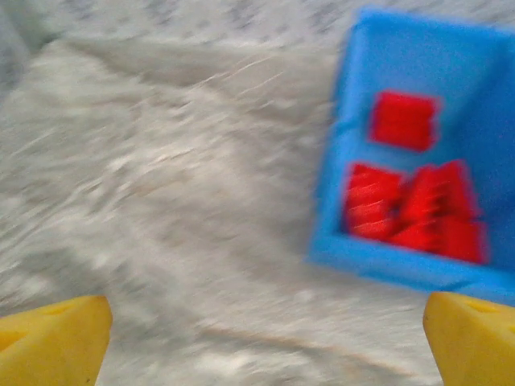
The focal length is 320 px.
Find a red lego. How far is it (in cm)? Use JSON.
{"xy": [403, 116], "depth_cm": 34.0}
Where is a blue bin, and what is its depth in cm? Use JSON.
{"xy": [459, 63], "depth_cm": 30.6}
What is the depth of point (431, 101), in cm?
33.8
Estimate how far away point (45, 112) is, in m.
0.370
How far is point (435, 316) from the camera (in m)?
0.087
